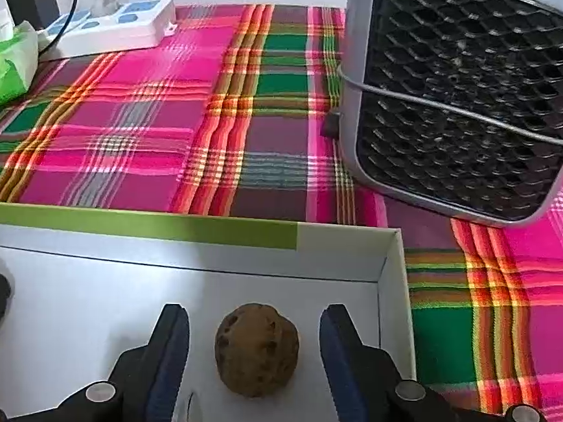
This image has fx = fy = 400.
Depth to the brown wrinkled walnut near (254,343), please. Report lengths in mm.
Close to 122 millimeters.
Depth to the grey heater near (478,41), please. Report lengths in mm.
Close to 117 millimeters.
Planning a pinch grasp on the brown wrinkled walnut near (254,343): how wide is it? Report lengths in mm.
27 millimeters, roughly.
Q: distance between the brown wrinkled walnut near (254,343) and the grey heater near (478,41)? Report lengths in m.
Somewhere around 0.131 meters.
